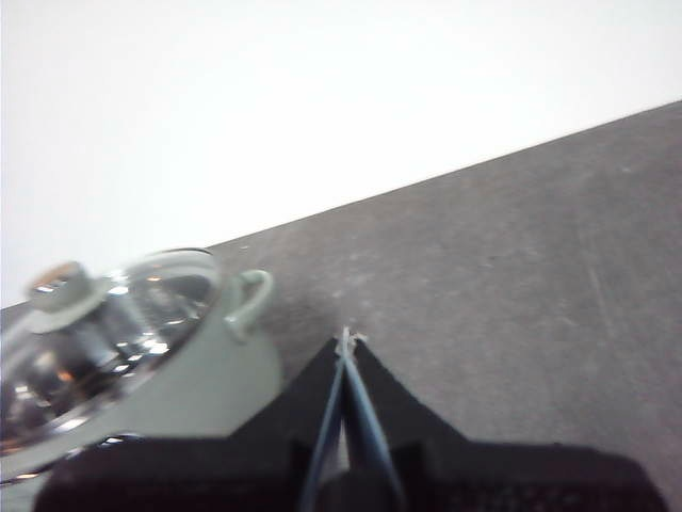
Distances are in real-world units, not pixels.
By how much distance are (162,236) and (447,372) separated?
25.35 inches

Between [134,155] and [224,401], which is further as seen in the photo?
[134,155]

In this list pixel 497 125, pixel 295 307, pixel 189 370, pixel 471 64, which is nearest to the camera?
pixel 189 370

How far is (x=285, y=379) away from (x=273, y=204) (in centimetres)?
41.7

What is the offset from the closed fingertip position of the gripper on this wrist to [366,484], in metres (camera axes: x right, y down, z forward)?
(0.003, 0.016, -0.045)

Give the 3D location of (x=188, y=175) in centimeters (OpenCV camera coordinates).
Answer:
(-27.3, -13.3, 81.3)

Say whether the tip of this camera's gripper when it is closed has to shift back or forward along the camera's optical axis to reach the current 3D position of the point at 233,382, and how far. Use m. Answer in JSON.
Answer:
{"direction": "forward", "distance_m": 0.239}

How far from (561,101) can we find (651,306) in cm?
42.3

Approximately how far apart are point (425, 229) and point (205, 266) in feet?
1.005

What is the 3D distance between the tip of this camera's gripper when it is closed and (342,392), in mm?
23

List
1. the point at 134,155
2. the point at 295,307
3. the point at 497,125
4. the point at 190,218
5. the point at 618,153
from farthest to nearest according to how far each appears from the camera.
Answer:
the point at 190,218 → the point at 134,155 → the point at 497,125 → the point at 618,153 → the point at 295,307

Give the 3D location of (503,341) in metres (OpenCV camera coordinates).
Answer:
(0.133, 0.076, 0.418)

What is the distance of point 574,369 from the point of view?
368 millimetres

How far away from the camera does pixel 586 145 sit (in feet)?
2.254

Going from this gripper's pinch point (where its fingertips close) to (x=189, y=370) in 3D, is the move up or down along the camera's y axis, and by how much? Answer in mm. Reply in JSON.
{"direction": "down", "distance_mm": 56}

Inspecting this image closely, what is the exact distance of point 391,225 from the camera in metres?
0.687

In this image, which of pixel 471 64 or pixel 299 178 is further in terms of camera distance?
pixel 299 178

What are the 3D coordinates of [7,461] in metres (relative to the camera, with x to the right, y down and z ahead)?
(-0.221, 0.134, 0.309)

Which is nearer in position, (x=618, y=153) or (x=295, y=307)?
(x=295, y=307)

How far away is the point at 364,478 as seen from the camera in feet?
0.296

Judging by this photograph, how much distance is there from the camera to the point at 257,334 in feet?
1.349

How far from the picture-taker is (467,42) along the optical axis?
0.679 meters

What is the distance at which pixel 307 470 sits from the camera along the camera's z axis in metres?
0.072

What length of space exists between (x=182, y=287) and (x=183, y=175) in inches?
15.84

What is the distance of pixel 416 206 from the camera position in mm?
711

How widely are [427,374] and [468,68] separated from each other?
1.575 ft

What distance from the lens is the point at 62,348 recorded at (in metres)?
0.452
